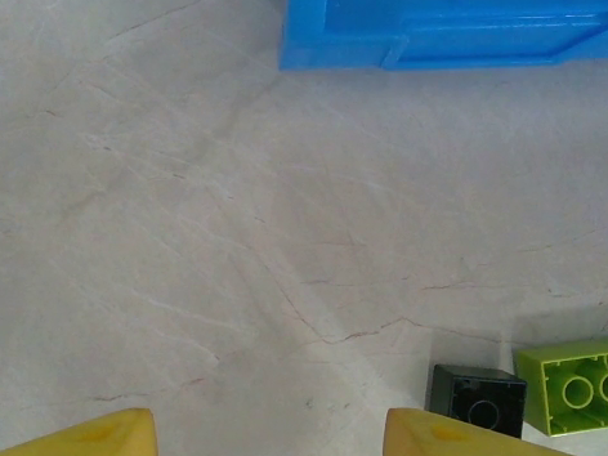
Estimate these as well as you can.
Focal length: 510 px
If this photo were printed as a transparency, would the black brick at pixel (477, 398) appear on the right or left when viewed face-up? right
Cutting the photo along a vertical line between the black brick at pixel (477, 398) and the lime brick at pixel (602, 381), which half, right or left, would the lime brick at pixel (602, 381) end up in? right
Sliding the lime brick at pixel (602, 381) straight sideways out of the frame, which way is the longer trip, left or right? left
